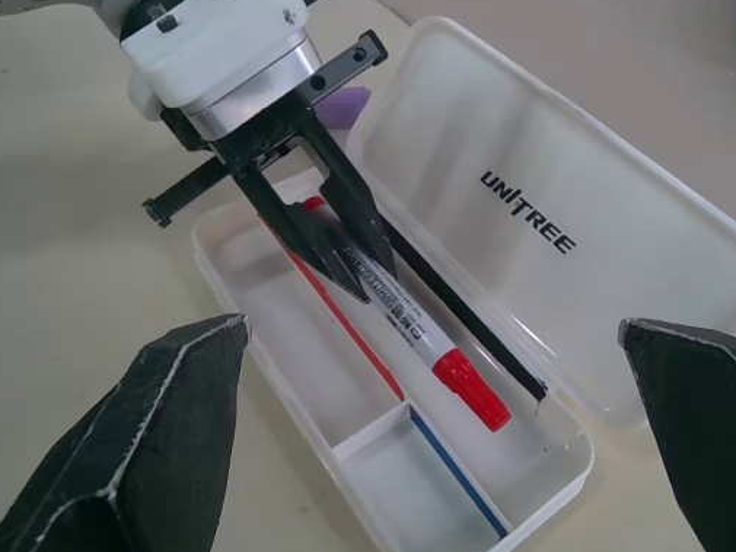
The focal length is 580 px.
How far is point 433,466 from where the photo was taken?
0.735 feet

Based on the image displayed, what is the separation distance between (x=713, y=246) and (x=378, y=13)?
1.030 feet

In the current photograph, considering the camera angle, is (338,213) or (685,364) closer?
(685,364)

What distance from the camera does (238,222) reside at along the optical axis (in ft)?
0.974

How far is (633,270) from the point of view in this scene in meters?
0.215

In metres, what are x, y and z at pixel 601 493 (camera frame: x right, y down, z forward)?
(0.090, 0.084, 0.219)

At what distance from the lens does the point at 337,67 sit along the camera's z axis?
21.4cm

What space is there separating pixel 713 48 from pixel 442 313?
12.24 inches

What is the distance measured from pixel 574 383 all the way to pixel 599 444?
2.6 centimetres

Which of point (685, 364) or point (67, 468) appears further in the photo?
point (685, 364)

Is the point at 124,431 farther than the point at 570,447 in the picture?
No

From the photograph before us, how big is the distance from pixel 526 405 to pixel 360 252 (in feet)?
0.309

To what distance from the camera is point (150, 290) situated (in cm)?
27.6

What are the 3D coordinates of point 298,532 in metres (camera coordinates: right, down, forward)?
(-0.025, 0.094, 0.212)

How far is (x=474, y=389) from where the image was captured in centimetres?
22.7

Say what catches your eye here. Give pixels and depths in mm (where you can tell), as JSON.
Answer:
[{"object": "thin red-and-blue stick", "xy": [373, 360], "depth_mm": 243}, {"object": "lavender marker", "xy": [353, 104]}]

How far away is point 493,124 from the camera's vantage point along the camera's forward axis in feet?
0.827

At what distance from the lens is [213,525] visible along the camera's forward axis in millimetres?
82
